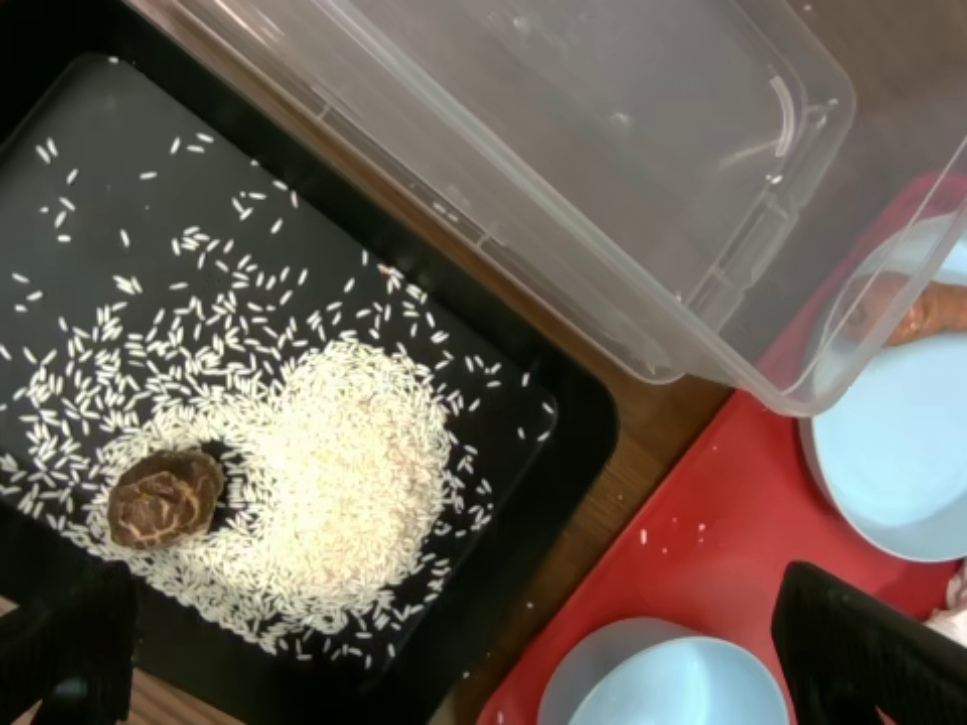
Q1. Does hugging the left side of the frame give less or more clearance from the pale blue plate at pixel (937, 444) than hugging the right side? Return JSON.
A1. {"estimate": "more"}

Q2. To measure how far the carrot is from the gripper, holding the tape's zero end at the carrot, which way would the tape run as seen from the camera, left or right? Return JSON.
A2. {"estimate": "left"}

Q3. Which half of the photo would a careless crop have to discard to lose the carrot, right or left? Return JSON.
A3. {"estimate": "right"}

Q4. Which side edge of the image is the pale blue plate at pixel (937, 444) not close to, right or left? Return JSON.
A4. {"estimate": "left"}

